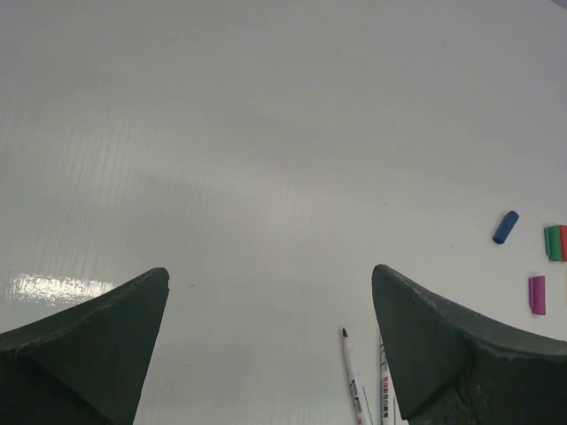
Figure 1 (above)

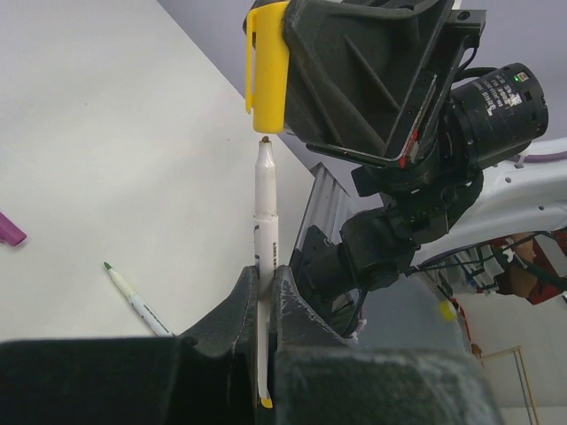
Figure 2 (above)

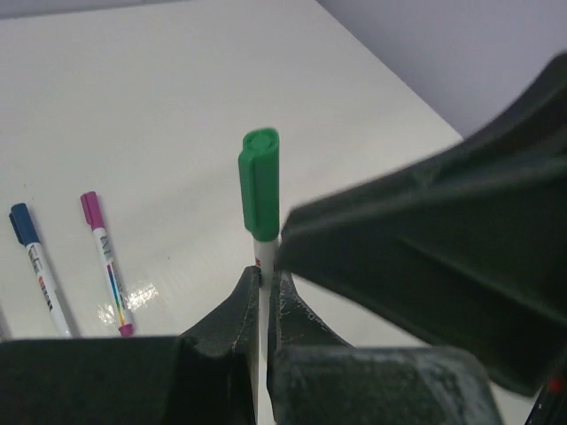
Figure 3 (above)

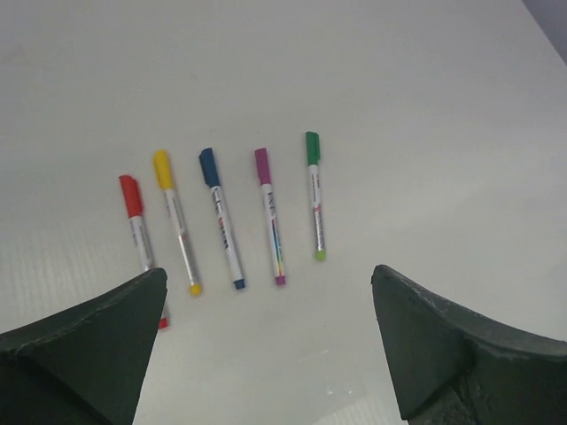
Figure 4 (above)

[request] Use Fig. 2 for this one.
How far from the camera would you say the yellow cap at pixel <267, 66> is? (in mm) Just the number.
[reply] 108
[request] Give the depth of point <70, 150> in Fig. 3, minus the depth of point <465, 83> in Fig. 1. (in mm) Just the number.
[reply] -56
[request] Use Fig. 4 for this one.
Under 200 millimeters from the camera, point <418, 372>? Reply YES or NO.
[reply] YES
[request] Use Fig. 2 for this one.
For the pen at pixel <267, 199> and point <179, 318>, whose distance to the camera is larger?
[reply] point <179, 318>
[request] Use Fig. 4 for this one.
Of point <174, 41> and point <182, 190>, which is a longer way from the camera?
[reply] point <174, 41>
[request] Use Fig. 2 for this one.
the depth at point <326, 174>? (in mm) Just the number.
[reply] 707
